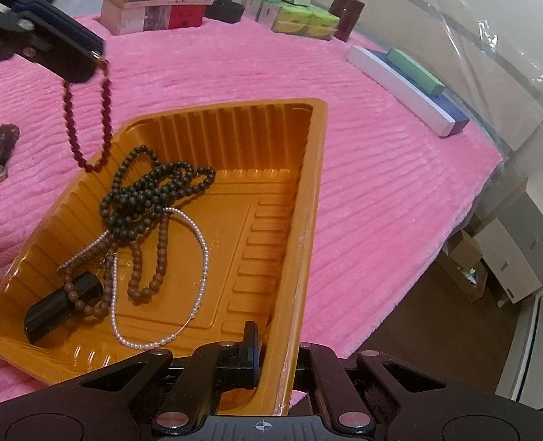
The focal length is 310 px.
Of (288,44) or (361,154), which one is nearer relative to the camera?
(361,154)

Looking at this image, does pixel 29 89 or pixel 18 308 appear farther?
pixel 29 89

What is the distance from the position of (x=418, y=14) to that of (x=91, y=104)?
160.0cm

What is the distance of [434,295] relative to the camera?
3.596 feet

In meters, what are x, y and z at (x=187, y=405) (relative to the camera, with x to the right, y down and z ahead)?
(-0.019, 0.040, 0.058)

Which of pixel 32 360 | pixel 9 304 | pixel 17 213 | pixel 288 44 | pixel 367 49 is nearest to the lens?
pixel 32 360

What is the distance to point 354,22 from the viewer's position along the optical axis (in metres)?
0.94

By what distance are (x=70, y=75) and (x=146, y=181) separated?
0.16m

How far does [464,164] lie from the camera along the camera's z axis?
646 millimetres

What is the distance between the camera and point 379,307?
302mm

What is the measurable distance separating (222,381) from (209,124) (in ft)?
0.81

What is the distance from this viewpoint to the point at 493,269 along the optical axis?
3.828 feet

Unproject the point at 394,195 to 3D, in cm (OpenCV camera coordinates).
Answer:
(18.0, -4.0, 43.0)

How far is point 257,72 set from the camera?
0.54 m

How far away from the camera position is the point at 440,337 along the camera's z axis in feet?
3.22

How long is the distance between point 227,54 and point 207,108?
0.37 metres

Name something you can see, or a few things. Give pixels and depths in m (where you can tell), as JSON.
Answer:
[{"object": "pearl strand", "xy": [206, 256]}, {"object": "dark bead necklace", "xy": [148, 193]}, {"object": "orange plastic tray", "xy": [223, 109], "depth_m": 0.272}, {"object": "brown bead strand", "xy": [133, 292]}, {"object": "long box", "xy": [408, 90], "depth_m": 0.705}, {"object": "bead bracelet", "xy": [1, 131]}]

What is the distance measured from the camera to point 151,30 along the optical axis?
56.9 centimetres
